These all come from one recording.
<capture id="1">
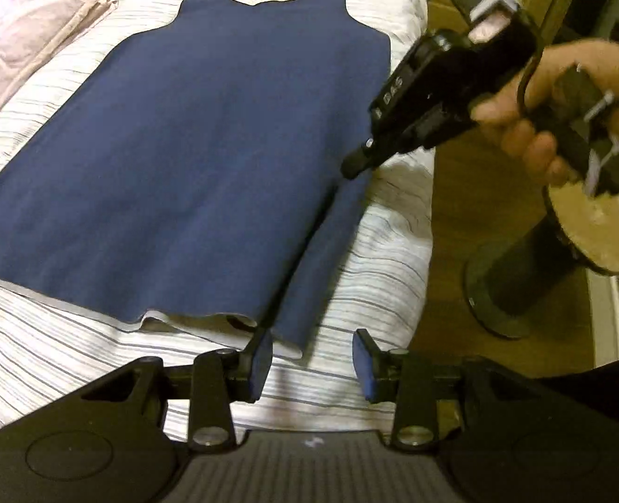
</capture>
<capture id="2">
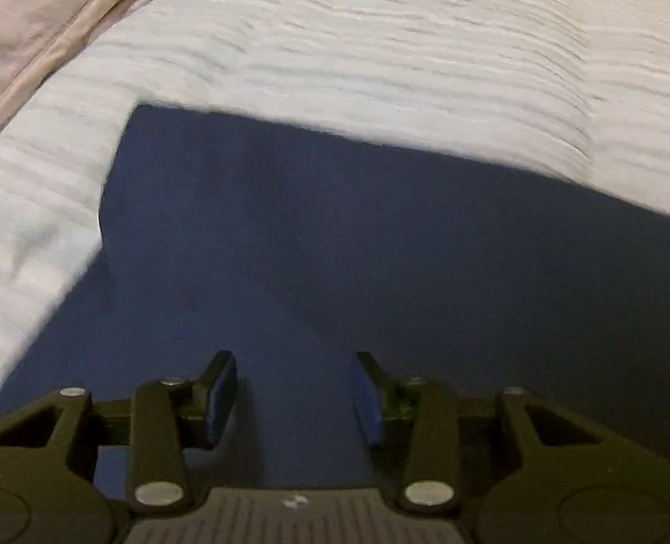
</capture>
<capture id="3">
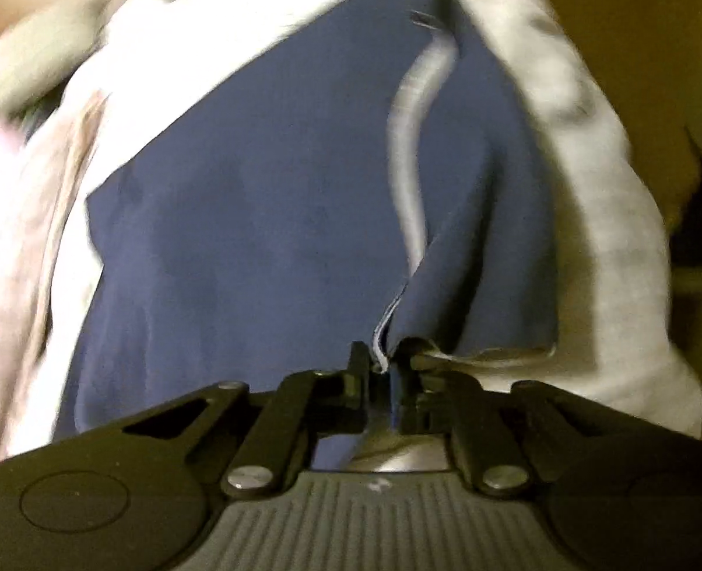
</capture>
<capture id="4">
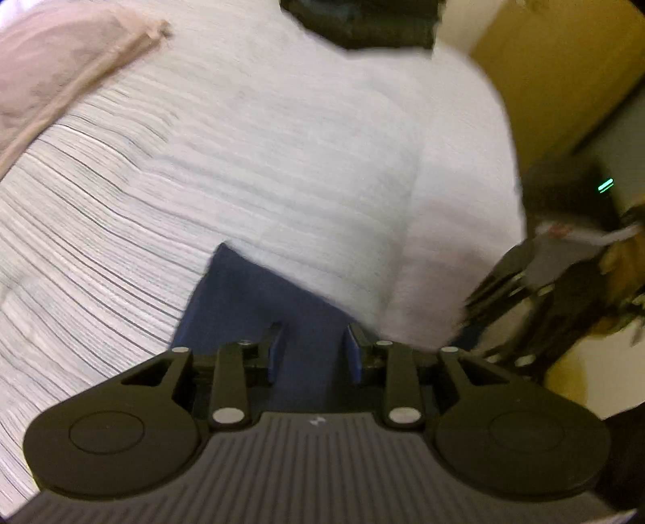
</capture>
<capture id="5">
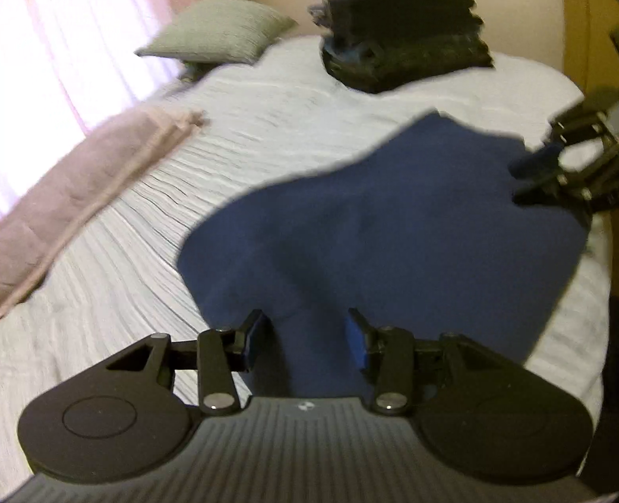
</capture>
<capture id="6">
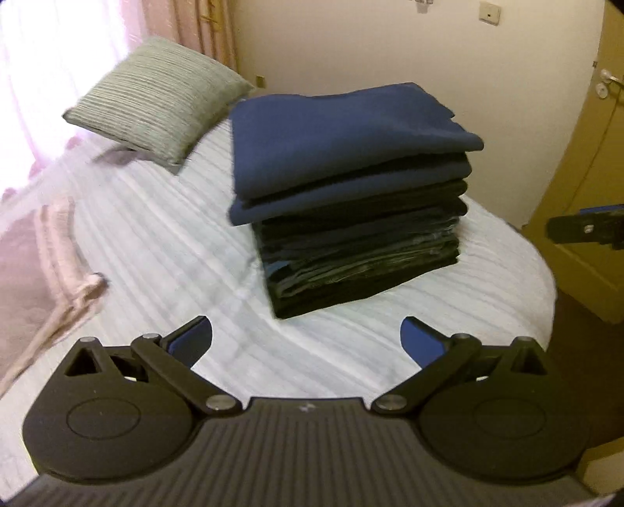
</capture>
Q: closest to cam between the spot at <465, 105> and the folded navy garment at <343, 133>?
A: the folded navy garment at <343, 133>
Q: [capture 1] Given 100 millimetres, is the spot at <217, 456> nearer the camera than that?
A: yes
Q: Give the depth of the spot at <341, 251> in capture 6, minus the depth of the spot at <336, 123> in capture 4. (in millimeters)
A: 66 millimetres
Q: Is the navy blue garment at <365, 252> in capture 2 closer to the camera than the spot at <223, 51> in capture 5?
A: yes
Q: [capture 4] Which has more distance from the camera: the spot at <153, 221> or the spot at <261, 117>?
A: the spot at <261, 117>
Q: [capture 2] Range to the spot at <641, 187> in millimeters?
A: 232 millimetres
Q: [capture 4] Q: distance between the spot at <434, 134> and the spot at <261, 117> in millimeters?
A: 247 millimetres
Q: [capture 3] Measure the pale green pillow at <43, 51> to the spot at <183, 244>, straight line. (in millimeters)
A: 901 millimetres
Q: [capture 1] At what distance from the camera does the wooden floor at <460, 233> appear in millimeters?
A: 1020 millimetres
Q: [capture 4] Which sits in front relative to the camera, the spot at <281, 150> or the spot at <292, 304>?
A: the spot at <292, 304>
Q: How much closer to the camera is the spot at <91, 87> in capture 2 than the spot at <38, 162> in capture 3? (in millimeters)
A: 235 millimetres
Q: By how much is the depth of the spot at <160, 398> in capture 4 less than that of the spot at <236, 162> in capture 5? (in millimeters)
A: 320 millimetres
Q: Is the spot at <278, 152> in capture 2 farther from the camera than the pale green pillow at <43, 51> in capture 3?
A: no
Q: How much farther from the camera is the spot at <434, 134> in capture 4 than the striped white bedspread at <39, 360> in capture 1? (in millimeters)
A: 197 millimetres
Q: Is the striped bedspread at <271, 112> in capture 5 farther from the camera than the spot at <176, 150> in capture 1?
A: yes
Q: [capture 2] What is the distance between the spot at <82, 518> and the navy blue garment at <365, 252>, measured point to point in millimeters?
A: 169 millimetres
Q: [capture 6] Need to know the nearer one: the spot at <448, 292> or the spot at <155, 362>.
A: the spot at <155, 362>
